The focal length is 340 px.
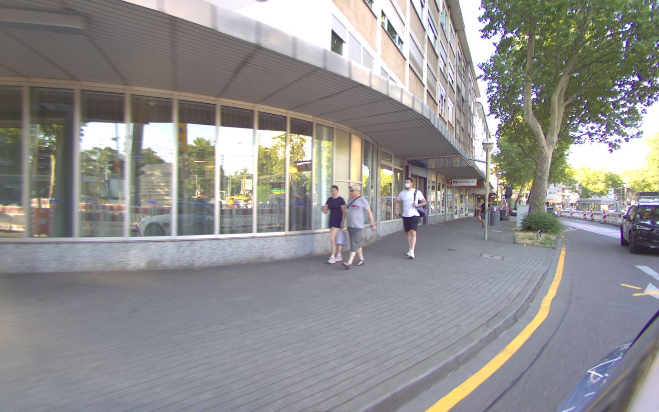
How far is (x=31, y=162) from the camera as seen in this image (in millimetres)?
5424

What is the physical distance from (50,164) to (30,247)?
4.41 feet

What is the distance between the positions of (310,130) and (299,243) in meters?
2.47

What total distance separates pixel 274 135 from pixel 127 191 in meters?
2.98

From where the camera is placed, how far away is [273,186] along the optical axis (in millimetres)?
7283

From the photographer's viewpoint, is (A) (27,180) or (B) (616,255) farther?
(B) (616,255)

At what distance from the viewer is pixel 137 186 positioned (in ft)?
20.1

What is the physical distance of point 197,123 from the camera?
6473 millimetres

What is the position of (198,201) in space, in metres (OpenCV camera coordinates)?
(-2.44, -0.01, 6.54)

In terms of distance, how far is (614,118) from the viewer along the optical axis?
81.9ft

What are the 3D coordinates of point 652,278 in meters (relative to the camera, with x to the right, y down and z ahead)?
(6.71, 1.51, 6.97)

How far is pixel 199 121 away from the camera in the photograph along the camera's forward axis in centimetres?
651

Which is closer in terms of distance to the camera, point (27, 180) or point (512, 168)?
point (27, 180)

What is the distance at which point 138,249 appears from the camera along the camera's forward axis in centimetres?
581

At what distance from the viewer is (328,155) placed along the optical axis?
27.1ft

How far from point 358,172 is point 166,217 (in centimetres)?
484

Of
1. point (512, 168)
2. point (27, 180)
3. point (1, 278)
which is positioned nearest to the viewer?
point (1, 278)

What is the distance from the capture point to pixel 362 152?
9172 millimetres

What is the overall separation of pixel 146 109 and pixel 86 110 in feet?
3.05

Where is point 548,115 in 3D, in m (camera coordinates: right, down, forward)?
(12.60, -4.67, 19.21)

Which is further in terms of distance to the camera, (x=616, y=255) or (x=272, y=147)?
(x=616, y=255)

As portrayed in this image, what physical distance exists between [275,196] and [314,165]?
3.62 ft

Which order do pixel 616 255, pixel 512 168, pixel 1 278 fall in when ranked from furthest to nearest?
pixel 512 168 > pixel 616 255 > pixel 1 278
